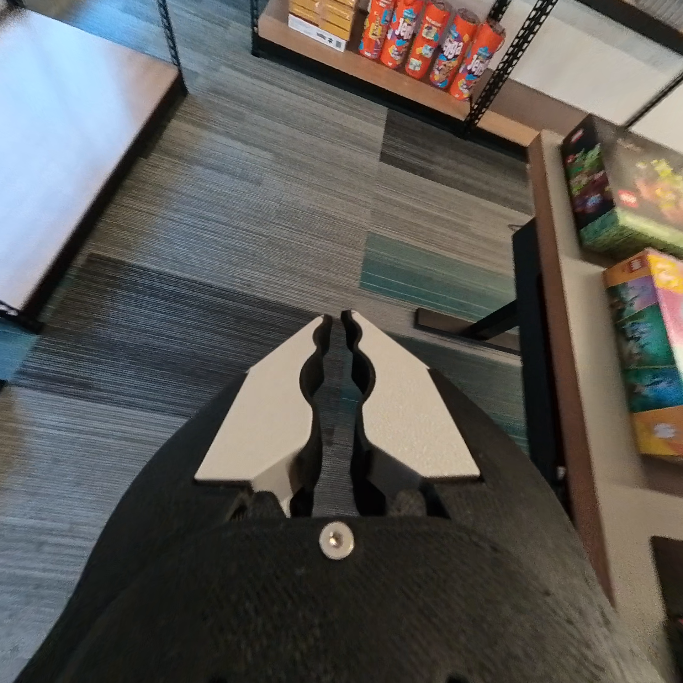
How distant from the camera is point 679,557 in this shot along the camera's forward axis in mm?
317

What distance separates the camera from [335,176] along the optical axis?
1.337 metres

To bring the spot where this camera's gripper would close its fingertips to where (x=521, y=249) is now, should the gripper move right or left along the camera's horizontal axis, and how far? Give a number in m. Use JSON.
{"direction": "right", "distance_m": 0.380}

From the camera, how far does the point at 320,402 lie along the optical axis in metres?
0.967

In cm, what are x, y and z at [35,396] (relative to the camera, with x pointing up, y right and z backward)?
(-15.1, -84.1, -78.8)

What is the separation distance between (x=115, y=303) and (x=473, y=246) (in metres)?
1.497

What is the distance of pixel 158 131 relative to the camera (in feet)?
3.875

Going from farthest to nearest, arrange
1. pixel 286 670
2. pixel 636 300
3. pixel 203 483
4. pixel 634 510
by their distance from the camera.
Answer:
pixel 636 300 > pixel 634 510 > pixel 203 483 > pixel 286 670

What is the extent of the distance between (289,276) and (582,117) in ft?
7.745

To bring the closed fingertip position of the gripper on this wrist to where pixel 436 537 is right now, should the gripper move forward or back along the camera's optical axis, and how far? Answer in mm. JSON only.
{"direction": "back", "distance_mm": 103}

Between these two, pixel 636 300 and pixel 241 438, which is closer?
pixel 241 438

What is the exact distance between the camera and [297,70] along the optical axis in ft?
5.007

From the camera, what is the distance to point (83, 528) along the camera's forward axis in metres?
0.722

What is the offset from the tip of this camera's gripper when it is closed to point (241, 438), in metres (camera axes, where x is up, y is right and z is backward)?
(-0.038, -0.024, 0.080)

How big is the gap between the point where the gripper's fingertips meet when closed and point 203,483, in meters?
0.104

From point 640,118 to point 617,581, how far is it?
293.3cm

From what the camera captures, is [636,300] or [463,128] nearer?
[636,300]

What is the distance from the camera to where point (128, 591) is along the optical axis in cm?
4.5

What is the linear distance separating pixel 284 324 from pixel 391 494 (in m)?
0.989

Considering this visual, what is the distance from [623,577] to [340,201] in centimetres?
136.4

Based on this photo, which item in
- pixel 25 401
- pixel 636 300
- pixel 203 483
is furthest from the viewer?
pixel 25 401

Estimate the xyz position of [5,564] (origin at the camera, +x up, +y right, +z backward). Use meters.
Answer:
(-0.520, -0.784, -0.669)

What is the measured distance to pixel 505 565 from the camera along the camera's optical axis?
0.155 ft

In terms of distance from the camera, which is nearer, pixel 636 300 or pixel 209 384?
pixel 636 300

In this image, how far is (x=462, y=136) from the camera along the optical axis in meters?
1.671

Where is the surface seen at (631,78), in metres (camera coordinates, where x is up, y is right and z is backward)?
(1.628, 1.793, -1.774)

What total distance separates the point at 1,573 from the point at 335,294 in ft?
3.771
